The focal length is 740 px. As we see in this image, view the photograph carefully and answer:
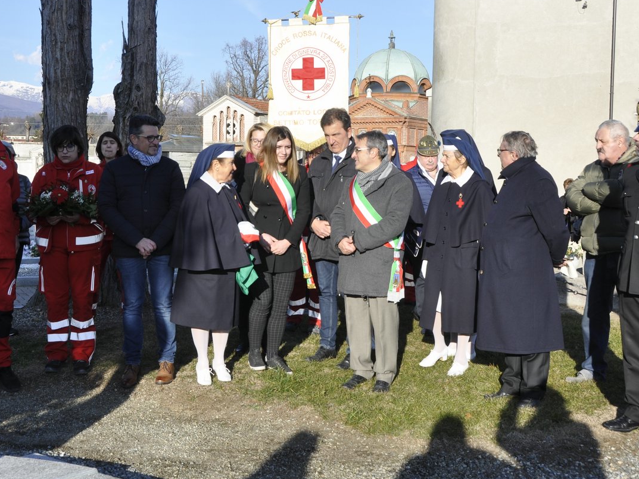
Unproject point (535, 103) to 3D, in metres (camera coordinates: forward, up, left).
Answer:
(23.38, 4.28, -6.74)

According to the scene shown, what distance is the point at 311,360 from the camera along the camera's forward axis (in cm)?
710

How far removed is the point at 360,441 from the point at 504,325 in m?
1.56

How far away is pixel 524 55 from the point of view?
23.4m

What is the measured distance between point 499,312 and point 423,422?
1097mm

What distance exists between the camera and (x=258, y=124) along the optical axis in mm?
7360

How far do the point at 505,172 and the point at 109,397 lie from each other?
11.9 ft

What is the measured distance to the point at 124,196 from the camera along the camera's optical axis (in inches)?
246

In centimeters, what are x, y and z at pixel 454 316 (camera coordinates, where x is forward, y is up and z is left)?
(647, -66, -116)

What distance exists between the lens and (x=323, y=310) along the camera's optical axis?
7289 mm

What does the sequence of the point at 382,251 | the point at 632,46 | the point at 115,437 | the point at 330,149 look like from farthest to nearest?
the point at 632,46 > the point at 330,149 > the point at 382,251 > the point at 115,437

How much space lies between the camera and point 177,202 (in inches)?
252

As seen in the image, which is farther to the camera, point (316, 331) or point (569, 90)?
point (569, 90)

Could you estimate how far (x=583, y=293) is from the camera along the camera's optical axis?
967 cm

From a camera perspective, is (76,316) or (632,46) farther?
(632,46)

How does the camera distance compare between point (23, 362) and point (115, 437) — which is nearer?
point (115, 437)

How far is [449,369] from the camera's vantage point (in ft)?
22.2

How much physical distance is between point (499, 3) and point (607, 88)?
4.33 meters

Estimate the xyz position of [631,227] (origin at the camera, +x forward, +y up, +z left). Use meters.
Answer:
(5.30, 0.09, -2.19)

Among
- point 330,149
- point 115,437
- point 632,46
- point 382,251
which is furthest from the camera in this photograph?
point 632,46

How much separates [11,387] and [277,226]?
2.59 m

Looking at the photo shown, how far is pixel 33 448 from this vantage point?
4.82 m

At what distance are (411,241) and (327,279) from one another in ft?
3.22
